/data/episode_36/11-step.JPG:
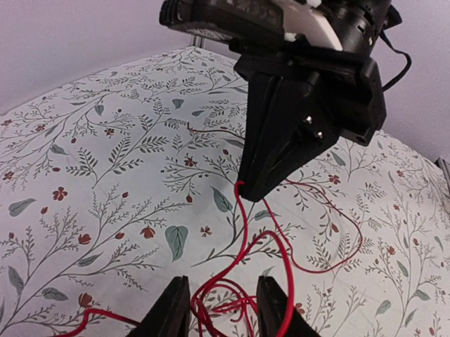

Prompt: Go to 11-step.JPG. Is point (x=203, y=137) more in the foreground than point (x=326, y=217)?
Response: no

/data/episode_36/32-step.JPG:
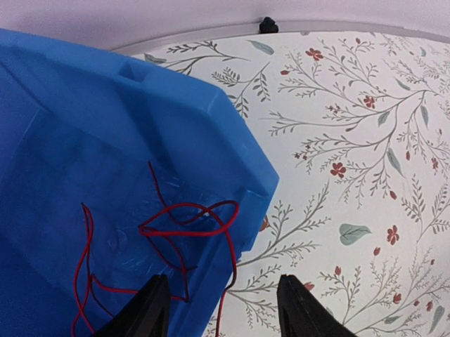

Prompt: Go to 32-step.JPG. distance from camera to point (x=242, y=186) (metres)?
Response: 0.134

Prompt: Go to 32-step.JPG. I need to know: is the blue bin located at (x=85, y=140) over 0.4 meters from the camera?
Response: no

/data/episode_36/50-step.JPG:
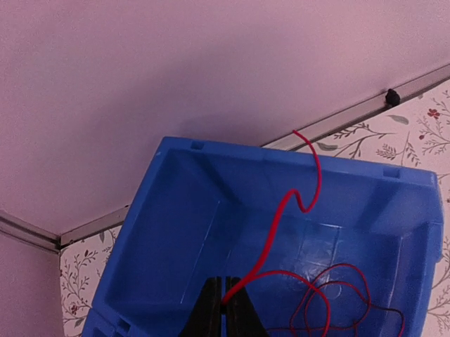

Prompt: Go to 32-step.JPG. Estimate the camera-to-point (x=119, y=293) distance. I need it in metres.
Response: 0.148

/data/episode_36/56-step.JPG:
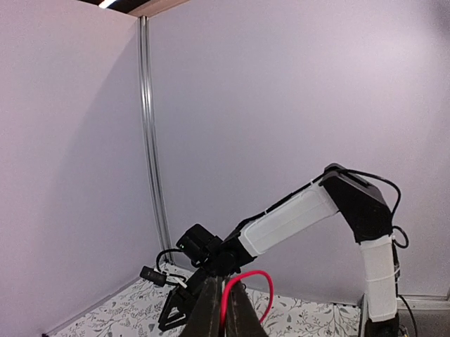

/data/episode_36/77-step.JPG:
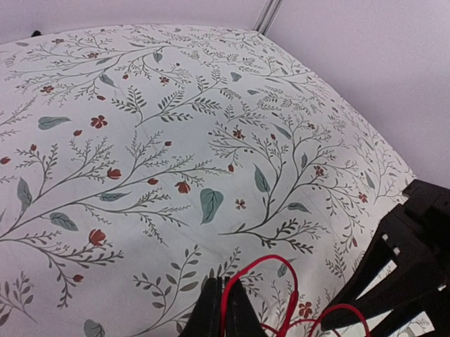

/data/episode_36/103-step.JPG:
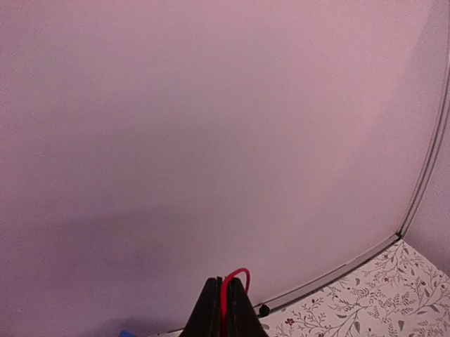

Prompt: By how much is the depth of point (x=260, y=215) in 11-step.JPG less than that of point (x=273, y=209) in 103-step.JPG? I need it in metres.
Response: 0.125

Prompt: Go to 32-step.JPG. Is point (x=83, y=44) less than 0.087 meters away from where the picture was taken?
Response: no

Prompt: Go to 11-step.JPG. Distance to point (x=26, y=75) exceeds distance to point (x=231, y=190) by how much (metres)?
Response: 0.055

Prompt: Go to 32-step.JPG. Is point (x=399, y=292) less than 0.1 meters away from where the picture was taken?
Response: no

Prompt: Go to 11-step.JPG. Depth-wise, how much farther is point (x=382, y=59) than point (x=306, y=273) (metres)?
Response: 0.223

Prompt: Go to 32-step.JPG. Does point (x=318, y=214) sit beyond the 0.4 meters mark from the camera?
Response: no

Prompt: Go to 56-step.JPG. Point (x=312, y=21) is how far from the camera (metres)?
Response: 0.507

